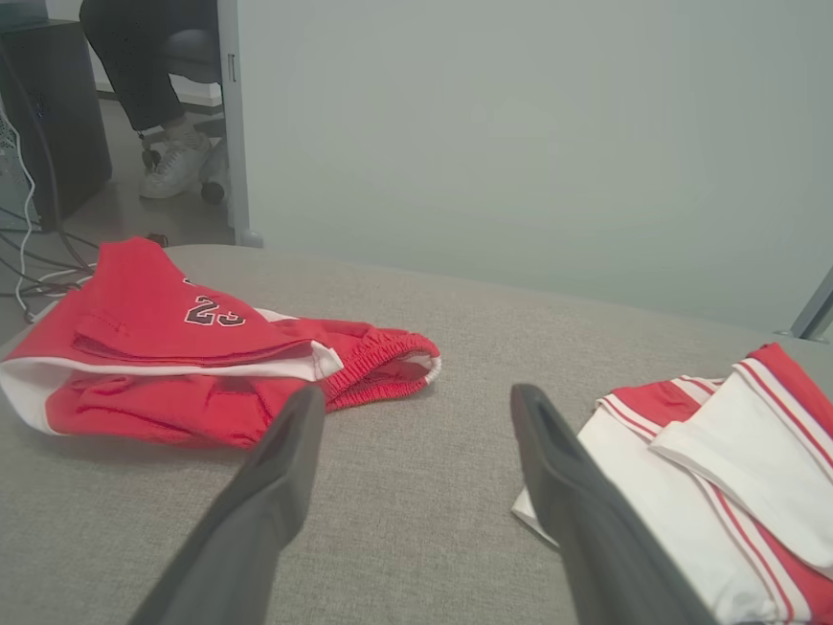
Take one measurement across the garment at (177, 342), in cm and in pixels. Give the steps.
True size: about 23.7 cm
Edge pixels: (31, 331), (440, 362)
Size in the image = sqrt((440 - 31)^2 + (362 - 331)^2) = 410 px
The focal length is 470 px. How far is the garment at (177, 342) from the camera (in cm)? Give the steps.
Distance = focal length * true size / size in the image = 470 * 23.7 / 410 = 27.2 cm
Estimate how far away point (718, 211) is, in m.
0.724
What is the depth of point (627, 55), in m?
0.618
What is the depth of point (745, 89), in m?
0.626
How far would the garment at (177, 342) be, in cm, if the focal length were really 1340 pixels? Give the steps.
Distance = focal length * true size / size in the image = 1340 * 23.7 / 410 = 77.5 cm
